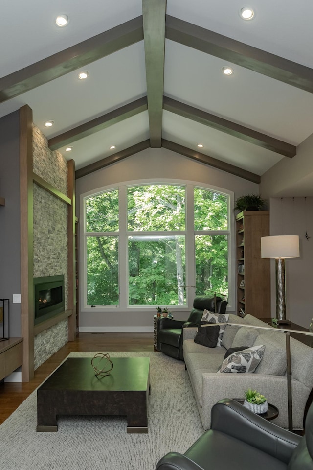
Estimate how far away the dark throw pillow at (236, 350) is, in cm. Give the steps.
Edge pixels: (223, 359), (248, 347)
Actual span ~ 27.8 cm
Span in pixels = sqrt((248 - 223)**2 + (359 - 347)**2) = 28 px
Focal length ~ 390 px
Distance = focal length * actual span / span in pixels = 390 * 27.8 / 28 = 387.2 cm
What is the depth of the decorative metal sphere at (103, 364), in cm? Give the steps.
Edge pixels: (99, 353), (99, 379)
Actual span ~ 28.2 cm
Span in pixels = 379 - 353 = 26 px
Distance = focal length * actual span / span in pixels = 390 * 28.2 / 26 = 423.0 cm
